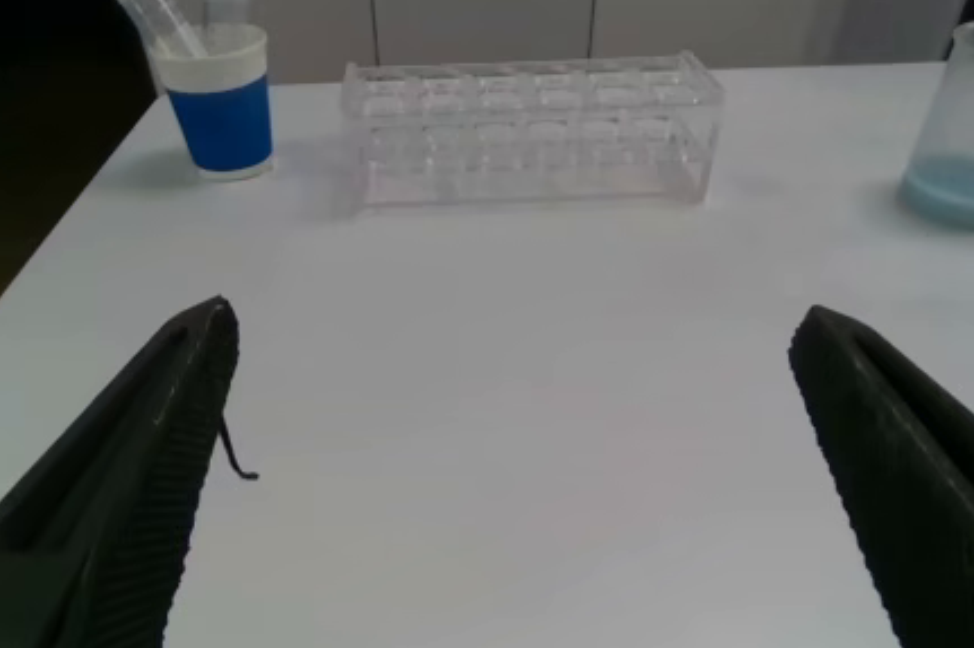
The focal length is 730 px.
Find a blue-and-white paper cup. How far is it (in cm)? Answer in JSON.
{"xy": [215, 84], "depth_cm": 48.1}
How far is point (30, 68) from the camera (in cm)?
299.3
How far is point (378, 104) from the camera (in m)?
0.474
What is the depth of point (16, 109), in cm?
268.7
